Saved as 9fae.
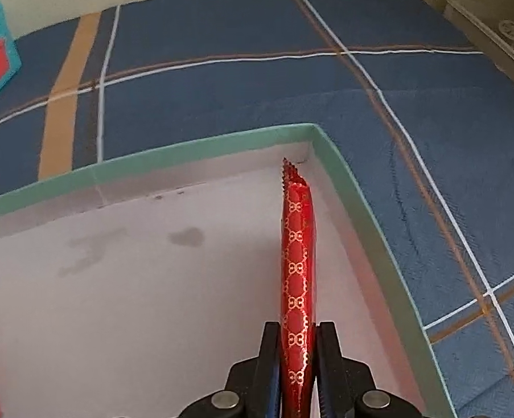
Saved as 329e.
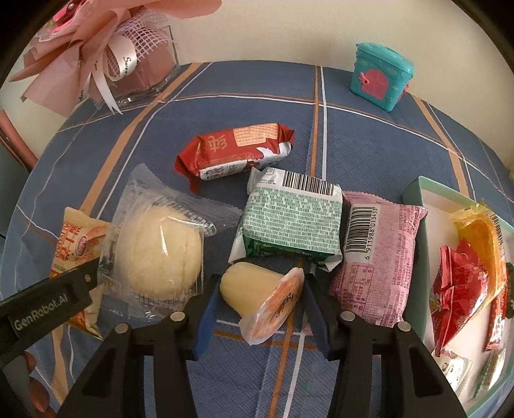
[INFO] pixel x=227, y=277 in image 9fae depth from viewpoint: 16.4 centimeters
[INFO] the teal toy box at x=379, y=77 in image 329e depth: 16.2 centimeters
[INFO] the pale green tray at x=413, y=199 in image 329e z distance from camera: 11.9 centimeters
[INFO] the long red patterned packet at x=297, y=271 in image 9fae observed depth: 9.8 centimeters
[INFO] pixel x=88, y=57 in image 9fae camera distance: 26.4 centimeters
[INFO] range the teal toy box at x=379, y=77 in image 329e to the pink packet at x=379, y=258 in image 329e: 23.7 centimeters
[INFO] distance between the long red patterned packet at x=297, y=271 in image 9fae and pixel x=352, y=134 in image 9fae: 14.4 centimeters
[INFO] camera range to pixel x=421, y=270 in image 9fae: 16.9 centimeters
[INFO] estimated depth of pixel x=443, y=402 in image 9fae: 10.9 centimeters
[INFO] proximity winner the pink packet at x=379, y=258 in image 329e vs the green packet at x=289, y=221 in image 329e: The pink packet
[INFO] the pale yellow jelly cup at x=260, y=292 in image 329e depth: 8.7 centimeters
